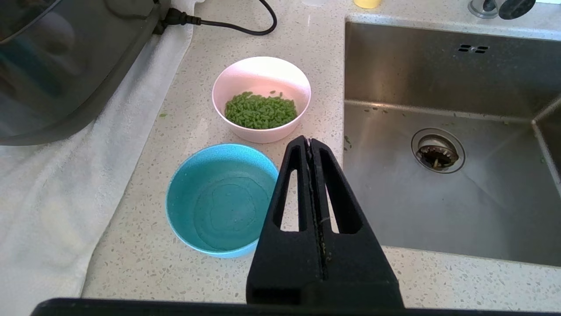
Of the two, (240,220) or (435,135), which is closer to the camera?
(240,220)

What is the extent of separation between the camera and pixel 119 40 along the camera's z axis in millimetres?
328

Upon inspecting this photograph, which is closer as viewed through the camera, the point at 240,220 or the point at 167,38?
the point at 240,220

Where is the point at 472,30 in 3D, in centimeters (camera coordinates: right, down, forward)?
(28.6, -19.2, 42.0)

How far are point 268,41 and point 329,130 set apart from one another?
0.585ft

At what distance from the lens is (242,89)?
38.4 cm

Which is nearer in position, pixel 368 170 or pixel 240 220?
pixel 240 220

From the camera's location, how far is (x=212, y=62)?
414 millimetres

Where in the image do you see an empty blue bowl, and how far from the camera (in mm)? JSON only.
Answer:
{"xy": [221, 199], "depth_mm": 316}

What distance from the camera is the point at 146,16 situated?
0.363 m

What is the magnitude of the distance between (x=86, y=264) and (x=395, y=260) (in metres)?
0.328

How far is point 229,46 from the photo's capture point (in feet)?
1.390

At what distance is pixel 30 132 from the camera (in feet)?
0.904

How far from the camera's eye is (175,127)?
37.9 centimetres

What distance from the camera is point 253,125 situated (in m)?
0.360

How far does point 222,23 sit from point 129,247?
1.123ft

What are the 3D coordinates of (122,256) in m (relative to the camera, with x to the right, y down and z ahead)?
(-0.173, 0.106, 0.303)

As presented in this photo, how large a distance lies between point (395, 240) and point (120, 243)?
0.373 m
